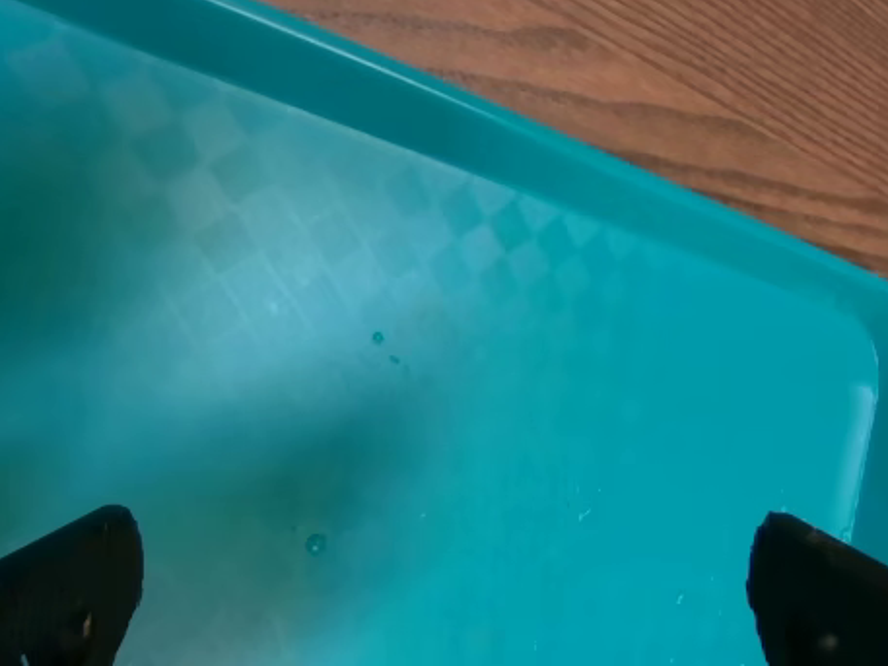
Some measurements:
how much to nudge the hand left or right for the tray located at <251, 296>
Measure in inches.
1.9 to the left
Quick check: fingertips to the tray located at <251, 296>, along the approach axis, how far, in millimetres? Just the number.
78
